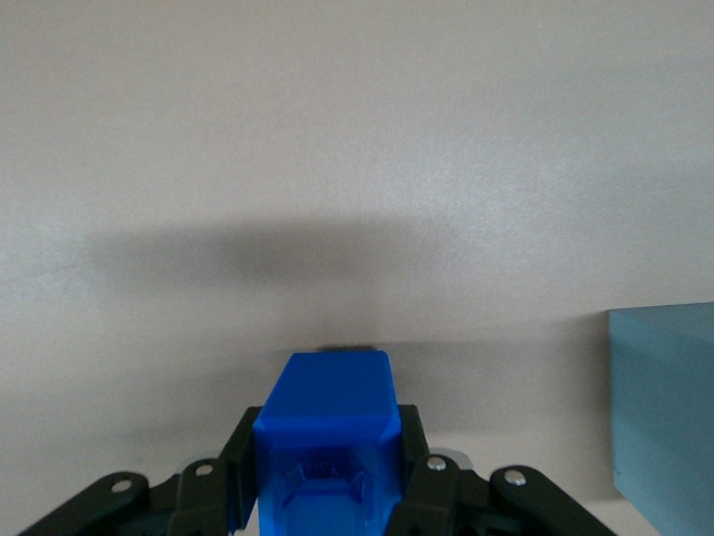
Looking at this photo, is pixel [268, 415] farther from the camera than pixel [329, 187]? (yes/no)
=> no
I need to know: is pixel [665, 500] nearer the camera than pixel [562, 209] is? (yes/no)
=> yes
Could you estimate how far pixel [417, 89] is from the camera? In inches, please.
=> 8.0
